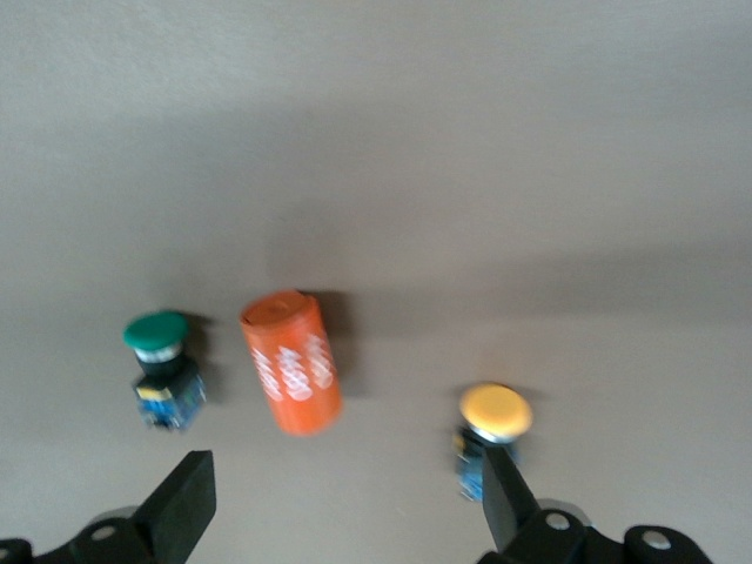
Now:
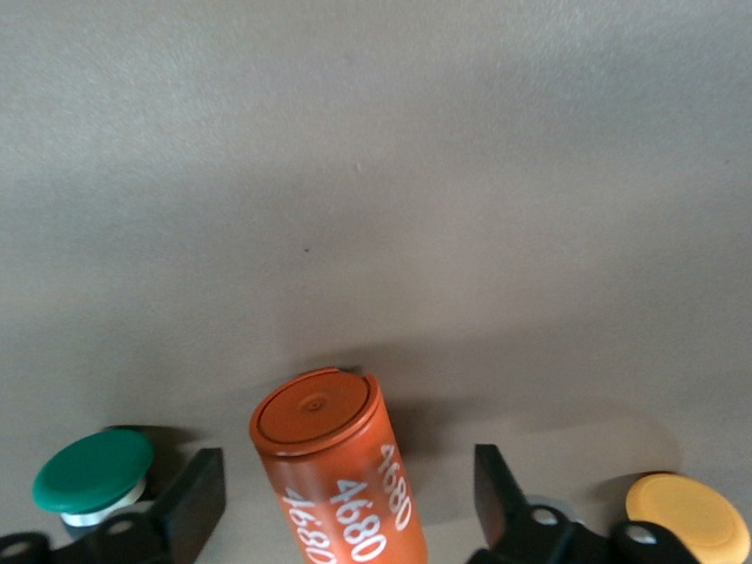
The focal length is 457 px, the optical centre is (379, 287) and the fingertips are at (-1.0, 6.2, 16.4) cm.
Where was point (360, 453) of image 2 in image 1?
[296, 335]
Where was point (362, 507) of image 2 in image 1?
[297, 368]
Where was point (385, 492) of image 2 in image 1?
[312, 363]
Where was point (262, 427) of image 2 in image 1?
[247, 316]
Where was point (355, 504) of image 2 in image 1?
[293, 365]
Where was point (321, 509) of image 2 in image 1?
[273, 363]
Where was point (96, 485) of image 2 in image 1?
[155, 338]
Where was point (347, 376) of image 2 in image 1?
[299, 294]
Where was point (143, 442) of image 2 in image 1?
[182, 321]
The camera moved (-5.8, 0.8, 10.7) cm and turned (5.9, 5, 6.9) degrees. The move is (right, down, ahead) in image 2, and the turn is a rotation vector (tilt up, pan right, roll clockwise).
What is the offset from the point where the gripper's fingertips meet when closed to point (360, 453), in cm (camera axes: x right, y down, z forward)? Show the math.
In image 1: (296, 335)
Lens distortion: small
Corrected for the turn = (296, 335) rotated by (-5.9, -5, -6.9) degrees = (262, 397)
Shift in x = 262 - 360 = -98 px
Pixels from centre = 262 - 379 = -117 px
Depth = (focal length · move right - pixels from centre · move ahead) / shift = (457 · (-5.8) - (-117) · 10.7) / (-98) = (-2650.6 - (-1251.9)) / (-98) = -1398.7 / (-98) = 14.3 cm
Right of the camera = (x - centre x) · depth / focal length = (360 - 379) · 14.3 / 457 = -0.6 cm
Down from the camera = (y - centre y) · depth / focal length = (453 - 287) · 14.3 / 457 = 5.2 cm
Offset = (right, down, depth) - fingertips = (-0.6, 5.2, 14.3) - (-1.0, 6.2, 16.4) = (0.4, -1.0, -2.1) cm
Between the fingers? maybe
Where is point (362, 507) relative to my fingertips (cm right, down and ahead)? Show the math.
In image 1: (297, 368)
Lens distortion: small
Corrected for the turn = (297, 368) rotated by (-5.9, -5, -6.9) degrees = (266, 432)
Shift in x = 266 - 362 = -96 px
Pixels from centre = 266 - 379 = -113 px
Depth = (focal length · move right - pixels from centre · move ahead) / shift = (457 · (-5.8) - (-113) · 10.7) / (-96) = (-2650.6 - (-1209.1)) / (-96) = -1441.5 / (-96) = 15.0 cm
Right of the camera = (x - centre x) · depth / focal length = (362 - 379) · 15.0 / 457 = -0.6 cm
Down from the camera = (y - centre y) · depth / focal length = (507 - 287) · 15.0 / 457 = 7.2 cm
Offset = (right, down, depth) - fingertips = (-0.6, 7.2, 15.0) - (-1.0, 6.2, 16.4) = (0.4, 1.0, -1.4) cm
Between the fingers? yes
